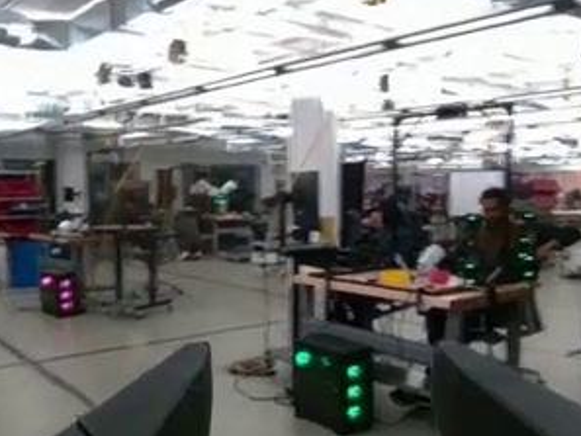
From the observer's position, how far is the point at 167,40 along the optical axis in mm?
5922

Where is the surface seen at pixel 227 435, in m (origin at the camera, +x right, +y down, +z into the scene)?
(-0.345, 1.190, 3.400)

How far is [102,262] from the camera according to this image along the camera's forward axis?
6234mm

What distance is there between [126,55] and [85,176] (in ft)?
3.965

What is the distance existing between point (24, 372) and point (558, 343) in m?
4.144

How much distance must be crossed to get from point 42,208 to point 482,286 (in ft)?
14.363

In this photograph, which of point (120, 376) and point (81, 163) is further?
point (81, 163)

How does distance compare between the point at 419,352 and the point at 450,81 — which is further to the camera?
the point at 450,81

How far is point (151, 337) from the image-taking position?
17.137ft

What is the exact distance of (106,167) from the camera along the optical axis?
19.987 ft

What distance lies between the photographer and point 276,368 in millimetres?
4439

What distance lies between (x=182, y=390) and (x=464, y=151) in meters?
5.612

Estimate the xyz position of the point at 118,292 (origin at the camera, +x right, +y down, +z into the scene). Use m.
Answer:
(-1.650, 0.713, 5.994)

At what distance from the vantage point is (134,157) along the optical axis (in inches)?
241.24

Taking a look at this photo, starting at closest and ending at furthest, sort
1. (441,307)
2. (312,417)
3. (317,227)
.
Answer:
(441,307) < (312,417) < (317,227)

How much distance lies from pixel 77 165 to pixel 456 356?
639.9 centimetres

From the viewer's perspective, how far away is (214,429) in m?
3.487

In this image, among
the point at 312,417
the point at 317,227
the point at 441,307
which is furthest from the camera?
the point at 317,227

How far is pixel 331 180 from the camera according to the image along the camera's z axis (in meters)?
4.268

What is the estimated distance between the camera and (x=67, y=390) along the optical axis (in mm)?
3994

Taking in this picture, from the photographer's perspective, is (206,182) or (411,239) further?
(206,182)

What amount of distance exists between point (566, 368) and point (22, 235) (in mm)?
4917

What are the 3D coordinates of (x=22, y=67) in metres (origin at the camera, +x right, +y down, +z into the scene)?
(-2.418, -1.352, 5.731)
